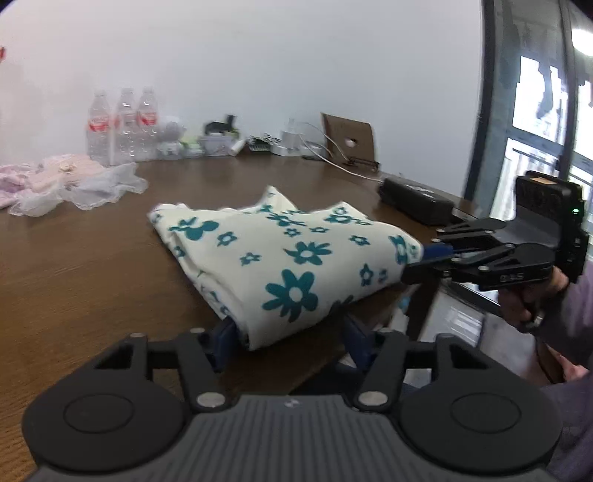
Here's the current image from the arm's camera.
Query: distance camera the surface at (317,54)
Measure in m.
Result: 0.917 metres, roughly.
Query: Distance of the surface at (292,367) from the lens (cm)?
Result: That's 14.6 centimetres.
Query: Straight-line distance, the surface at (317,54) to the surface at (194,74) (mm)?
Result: My estimate is 525 millimetres.
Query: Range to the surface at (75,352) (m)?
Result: It's about 0.119 metres away.
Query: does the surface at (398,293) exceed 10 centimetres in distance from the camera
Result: yes
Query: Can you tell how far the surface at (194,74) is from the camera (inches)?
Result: I'd estimate 27.2 inches.
